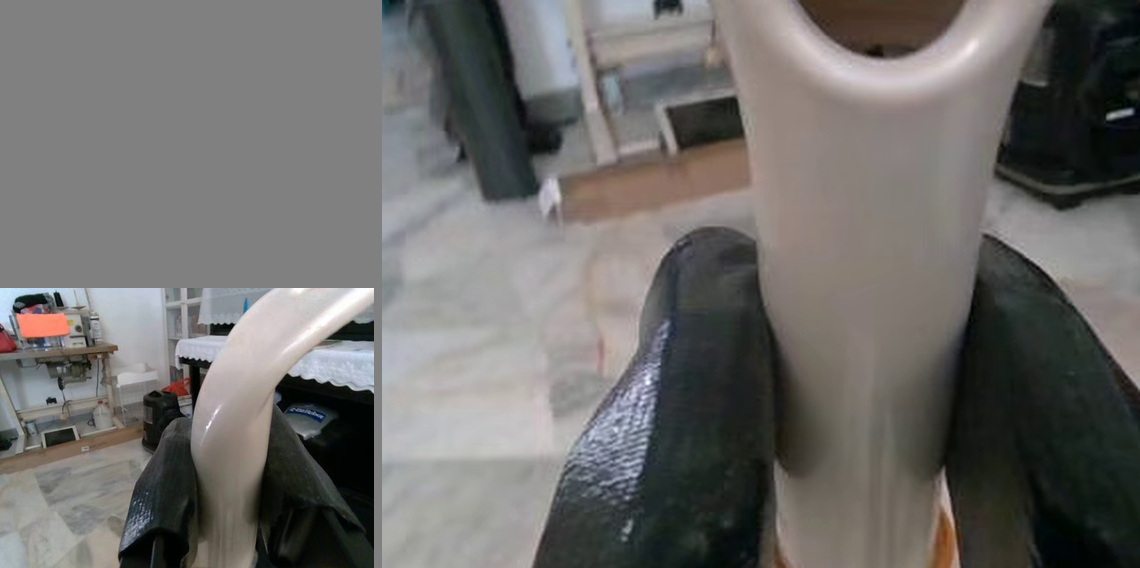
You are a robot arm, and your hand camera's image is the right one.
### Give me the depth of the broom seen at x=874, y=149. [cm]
Roughly 6.1 cm.

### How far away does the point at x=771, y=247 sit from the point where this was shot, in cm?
7.2 cm, roughly.

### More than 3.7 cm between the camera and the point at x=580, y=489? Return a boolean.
true

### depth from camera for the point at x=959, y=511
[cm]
That's 7.9 cm.

